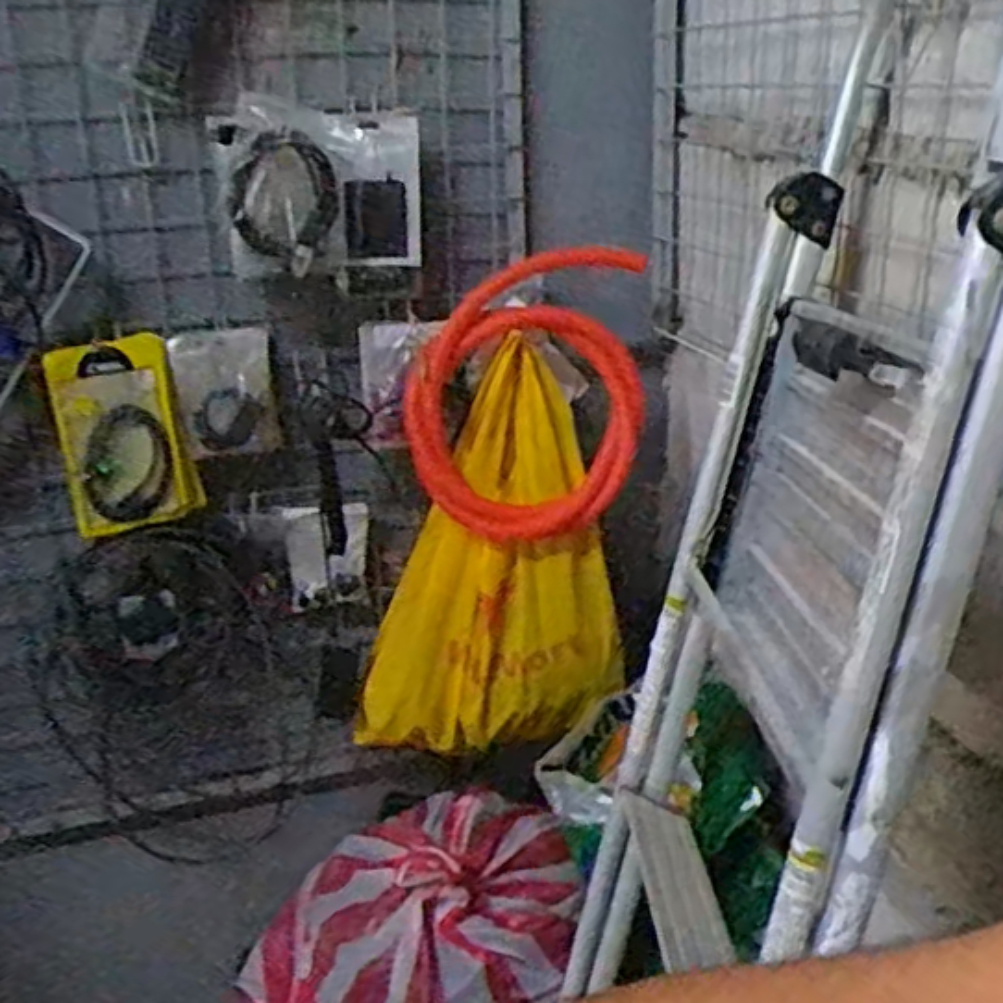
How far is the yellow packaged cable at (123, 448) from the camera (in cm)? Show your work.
Edge pixels: (99, 341), (145, 527)
Actual span ~ 19.2 cm
Apparent span = sqrt((145 - 99)**2 + (527 - 341)**2) = 192 px
Focal length ~ 1030 px
Depth = focal length * actual span / apparent span = 1030 * 19.2 / 192 = 103.0 cm
